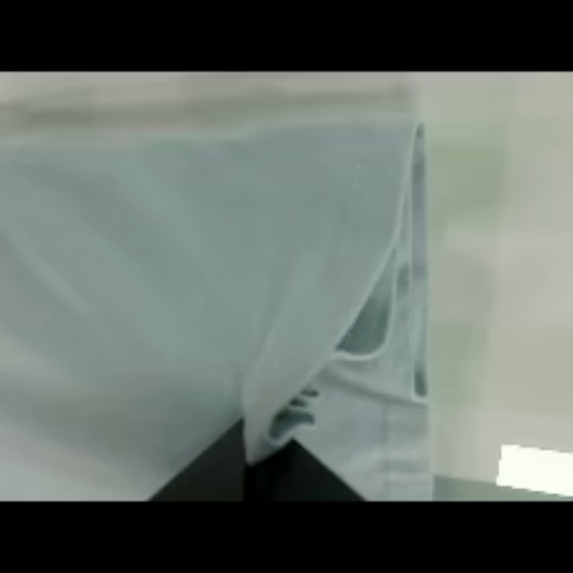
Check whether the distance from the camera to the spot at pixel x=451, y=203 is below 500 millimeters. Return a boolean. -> true
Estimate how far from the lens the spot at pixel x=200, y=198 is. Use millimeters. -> 256 millimeters
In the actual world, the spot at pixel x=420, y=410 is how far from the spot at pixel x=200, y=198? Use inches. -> 5.5 inches
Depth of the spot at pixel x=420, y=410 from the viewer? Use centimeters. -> 27.2 centimeters
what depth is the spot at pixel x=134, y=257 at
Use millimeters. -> 274 millimeters
